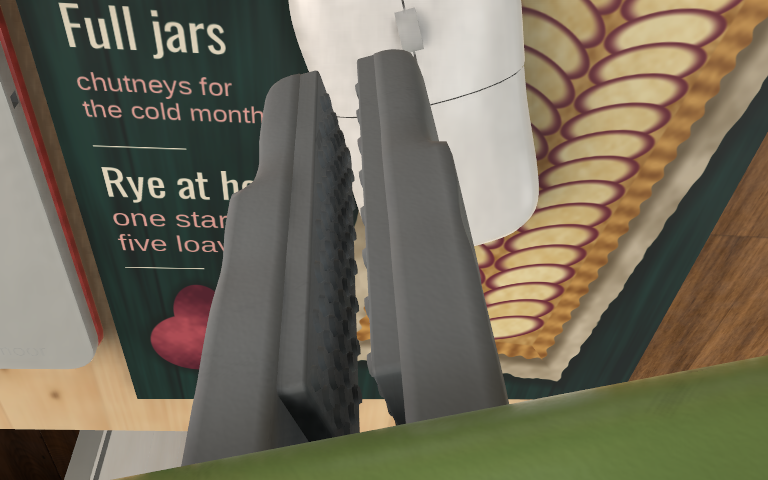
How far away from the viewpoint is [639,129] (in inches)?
8.20

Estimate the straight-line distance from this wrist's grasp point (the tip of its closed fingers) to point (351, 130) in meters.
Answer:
0.039

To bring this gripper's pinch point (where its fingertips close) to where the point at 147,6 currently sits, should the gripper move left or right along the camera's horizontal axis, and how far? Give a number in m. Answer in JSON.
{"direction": "left", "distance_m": 0.055}

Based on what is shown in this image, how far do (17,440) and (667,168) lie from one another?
1207 millimetres

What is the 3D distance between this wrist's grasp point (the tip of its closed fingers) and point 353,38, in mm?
24

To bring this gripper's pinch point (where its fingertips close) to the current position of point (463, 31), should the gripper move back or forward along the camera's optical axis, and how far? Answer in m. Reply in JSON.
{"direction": "forward", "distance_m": 0.020}

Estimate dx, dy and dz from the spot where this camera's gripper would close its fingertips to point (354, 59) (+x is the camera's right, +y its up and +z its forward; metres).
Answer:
(-0.001, 0.008, 0.024)

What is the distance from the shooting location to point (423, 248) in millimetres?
80

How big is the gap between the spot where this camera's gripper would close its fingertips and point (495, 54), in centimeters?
4.4

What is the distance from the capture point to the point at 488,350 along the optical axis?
67 mm

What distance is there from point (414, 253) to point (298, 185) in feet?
0.085

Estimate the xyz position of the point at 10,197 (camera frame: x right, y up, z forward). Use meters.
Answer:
(-0.116, 0.013, 0.206)

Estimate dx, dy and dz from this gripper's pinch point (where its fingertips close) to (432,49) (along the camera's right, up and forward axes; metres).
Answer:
(0.019, 0.010, 0.022)

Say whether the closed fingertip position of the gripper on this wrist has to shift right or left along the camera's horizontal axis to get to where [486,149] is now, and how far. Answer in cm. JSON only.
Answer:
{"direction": "right", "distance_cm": 3.5}

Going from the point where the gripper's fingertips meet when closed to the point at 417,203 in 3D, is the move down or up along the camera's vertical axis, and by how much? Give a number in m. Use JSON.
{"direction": "down", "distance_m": 0.032}

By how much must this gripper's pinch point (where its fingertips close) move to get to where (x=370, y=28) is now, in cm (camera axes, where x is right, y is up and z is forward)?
(0.4, 1.5, 1.9)

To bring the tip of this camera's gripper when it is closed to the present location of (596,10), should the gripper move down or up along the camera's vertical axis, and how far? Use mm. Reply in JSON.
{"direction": "up", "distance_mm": 26}

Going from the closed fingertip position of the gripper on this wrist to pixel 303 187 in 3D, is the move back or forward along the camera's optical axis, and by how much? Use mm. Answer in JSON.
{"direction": "back", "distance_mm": 45}

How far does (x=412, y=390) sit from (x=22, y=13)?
0.536ft

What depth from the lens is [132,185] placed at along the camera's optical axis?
21.3 cm
